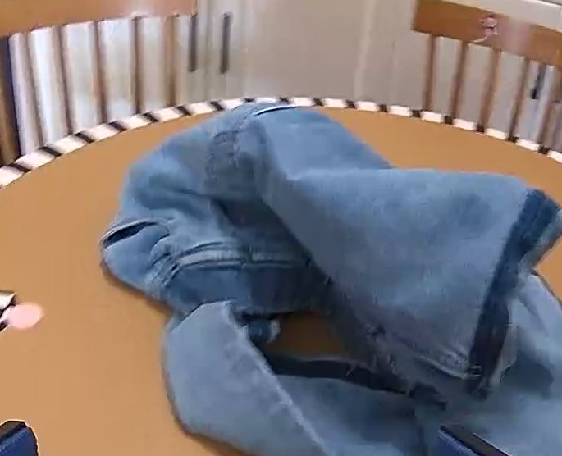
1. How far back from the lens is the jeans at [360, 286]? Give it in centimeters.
about 33.5 cm
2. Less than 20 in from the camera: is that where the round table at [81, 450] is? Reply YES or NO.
YES
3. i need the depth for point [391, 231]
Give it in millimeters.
about 323 mm
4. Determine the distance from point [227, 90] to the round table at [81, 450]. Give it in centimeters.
about 120.6 cm
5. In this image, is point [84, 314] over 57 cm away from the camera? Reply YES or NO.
NO
